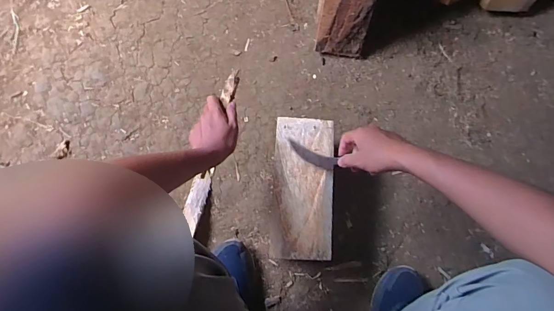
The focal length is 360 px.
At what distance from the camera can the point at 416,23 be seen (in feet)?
3.05

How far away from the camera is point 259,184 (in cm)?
80.8

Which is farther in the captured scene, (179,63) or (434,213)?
(179,63)

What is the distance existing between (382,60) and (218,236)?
581 mm

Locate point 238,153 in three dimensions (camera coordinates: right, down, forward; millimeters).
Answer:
(-89, -4, 824)

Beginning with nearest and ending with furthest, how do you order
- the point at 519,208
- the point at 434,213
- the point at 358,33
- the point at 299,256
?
the point at 519,208
the point at 299,256
the point at 434,213
the point at 358,33

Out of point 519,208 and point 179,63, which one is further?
point 179,63

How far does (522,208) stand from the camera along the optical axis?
0.36m

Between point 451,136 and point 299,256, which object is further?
point 451,136

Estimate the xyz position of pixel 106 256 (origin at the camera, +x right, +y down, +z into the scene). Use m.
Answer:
(-0.152, 0.091, 0.320)

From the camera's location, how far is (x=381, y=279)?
28.75 inches

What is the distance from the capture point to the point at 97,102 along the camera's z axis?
2.834 ft

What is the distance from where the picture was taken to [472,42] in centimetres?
90.1

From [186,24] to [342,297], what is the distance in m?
0.76

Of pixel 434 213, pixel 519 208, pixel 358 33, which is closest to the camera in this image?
pixel 519 208

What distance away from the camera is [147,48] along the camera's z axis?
2.975 feet

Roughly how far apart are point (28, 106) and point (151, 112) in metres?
0.30

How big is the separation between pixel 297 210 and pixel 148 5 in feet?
2.24

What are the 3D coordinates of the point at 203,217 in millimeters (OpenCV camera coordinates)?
(-162, 137, 787)

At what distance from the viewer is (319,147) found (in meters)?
0.69

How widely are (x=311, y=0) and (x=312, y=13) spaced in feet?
0.14

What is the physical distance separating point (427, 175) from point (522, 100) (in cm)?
54.7

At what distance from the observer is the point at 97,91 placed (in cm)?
86.9
